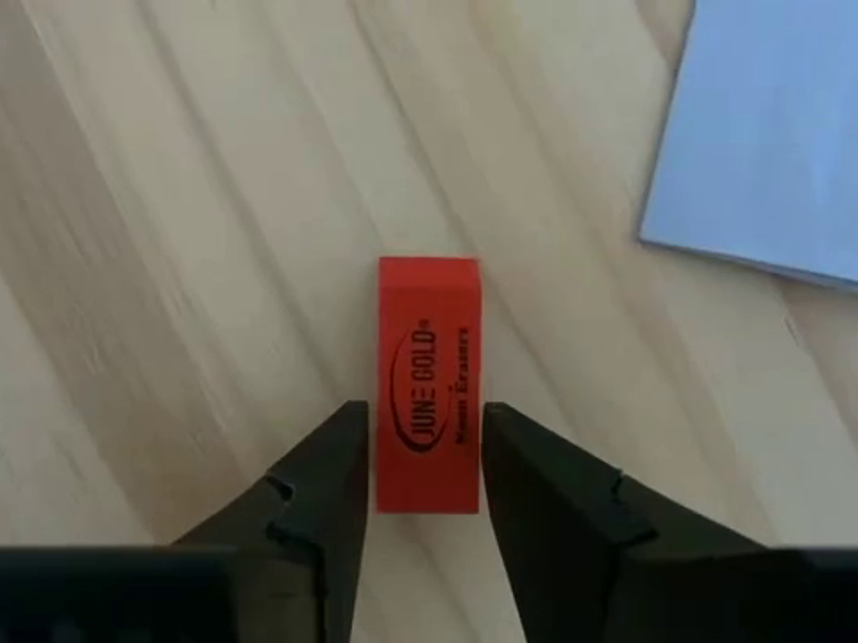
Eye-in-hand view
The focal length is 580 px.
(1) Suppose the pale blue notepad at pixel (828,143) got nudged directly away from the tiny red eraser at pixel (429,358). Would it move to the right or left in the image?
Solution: right
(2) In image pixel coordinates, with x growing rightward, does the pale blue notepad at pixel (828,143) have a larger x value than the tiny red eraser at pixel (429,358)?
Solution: yes
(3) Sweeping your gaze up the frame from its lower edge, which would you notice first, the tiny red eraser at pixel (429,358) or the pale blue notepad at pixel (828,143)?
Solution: the tiny red eraser
